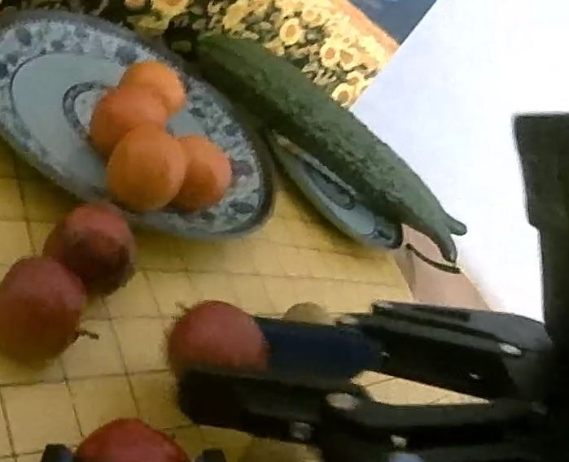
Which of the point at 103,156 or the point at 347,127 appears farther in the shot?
the point at 347,127

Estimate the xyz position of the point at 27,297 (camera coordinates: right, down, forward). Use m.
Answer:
(-0.071, 0.017, 0.124)

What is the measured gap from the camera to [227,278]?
234 millimetres

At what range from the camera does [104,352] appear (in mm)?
160

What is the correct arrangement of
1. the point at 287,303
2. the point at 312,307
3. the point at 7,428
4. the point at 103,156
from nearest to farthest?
the point at 7,428, the point at 103,156, the point at 312,307, the point at 287,303

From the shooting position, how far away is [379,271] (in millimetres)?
369

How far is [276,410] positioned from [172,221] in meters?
0.111

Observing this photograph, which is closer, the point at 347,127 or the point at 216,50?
the point at 216,50

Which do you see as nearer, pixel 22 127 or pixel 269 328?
pixel 269 328

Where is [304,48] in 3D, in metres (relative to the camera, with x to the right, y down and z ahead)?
(0.025, -0.151, 0.397)

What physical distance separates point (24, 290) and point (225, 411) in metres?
0.066

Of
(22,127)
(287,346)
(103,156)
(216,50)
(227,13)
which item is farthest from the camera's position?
(227,13)

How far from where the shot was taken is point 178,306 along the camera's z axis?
0.200m

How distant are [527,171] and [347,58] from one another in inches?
11.50

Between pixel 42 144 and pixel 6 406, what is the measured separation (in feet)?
0.386

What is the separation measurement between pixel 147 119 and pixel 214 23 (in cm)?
16.6

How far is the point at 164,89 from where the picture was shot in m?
0.243

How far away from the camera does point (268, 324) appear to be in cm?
17.0

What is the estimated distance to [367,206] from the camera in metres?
0.408

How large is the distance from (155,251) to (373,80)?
330 millimetres

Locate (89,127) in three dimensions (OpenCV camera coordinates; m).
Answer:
(-0.091, -0.053, 0.227)

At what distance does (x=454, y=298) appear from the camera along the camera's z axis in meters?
0.486

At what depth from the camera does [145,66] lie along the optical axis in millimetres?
245
